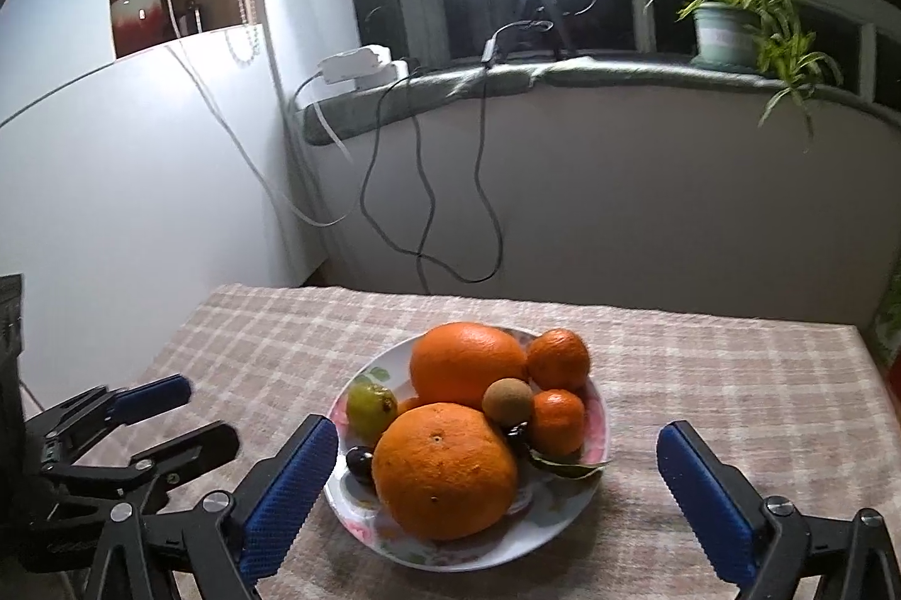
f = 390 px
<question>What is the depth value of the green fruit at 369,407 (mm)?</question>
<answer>Approx. 225 millimetres</answer>
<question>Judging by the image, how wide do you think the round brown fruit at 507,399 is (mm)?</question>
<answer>Approx. 28 millimetres</answer>
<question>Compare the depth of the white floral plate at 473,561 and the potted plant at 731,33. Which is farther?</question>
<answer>The potted plant</answer>
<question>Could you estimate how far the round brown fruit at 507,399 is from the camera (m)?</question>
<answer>Approx. 0.194 metres</answer>
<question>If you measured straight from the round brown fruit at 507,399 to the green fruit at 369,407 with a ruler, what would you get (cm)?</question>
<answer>Approx. 9.0 centimetres</answer>
